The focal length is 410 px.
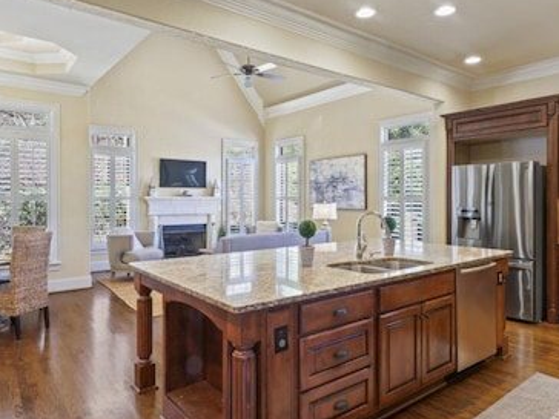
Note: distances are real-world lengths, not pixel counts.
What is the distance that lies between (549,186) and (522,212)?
41cm

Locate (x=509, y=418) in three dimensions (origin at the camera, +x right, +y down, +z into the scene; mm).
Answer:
(1430, 1296, 2613)

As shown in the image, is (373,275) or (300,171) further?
(300,171)

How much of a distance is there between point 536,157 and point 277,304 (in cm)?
458

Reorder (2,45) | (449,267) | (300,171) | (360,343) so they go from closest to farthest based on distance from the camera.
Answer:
(360,343)
(449,267)
(2,45)
(300,171)

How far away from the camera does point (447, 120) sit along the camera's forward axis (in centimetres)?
537

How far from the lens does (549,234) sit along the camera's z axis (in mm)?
4562

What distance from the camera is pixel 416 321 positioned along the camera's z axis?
2.70 meters

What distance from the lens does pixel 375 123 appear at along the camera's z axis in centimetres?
674

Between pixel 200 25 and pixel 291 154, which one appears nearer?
pixel 200 25

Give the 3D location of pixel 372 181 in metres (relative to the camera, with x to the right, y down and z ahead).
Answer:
(1.54, -0.47, 6.84)

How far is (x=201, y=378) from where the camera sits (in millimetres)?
2727

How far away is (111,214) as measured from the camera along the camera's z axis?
772cm

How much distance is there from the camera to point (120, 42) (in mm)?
4469

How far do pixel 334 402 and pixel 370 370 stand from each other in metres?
0.31

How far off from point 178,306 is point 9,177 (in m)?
4.54

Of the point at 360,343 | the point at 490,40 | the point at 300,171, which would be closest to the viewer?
the point at 360,343

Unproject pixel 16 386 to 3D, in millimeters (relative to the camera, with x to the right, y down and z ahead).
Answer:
(-1925, 1287, 3093)

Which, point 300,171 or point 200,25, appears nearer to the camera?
point 200,25

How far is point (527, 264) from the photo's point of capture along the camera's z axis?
456cm

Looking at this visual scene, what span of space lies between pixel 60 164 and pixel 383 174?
16.0 ft

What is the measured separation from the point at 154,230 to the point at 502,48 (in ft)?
20.4

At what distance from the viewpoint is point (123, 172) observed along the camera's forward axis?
7.79m
